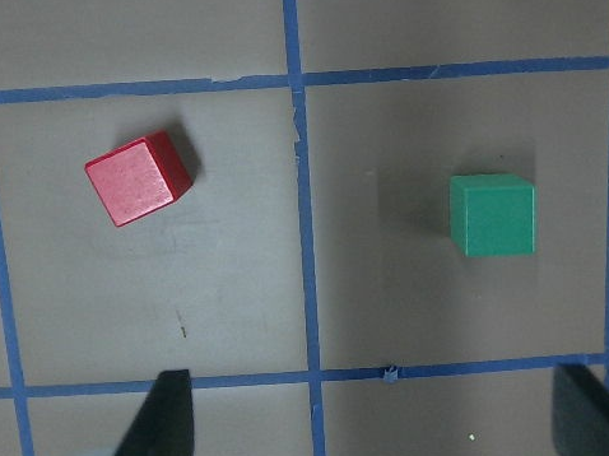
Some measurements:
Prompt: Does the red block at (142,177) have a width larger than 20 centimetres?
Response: No.

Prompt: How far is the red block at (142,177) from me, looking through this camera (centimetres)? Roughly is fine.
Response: 40 centimetres.

